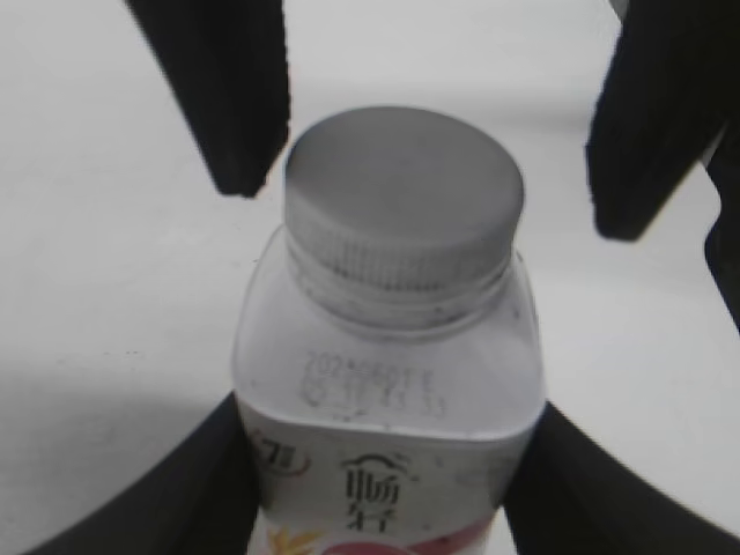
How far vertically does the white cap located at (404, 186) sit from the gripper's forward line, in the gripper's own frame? Looks like 5.6 centimeters up.
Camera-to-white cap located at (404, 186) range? The camera is 8.4 centimeters from the white cap located at (404, 186).
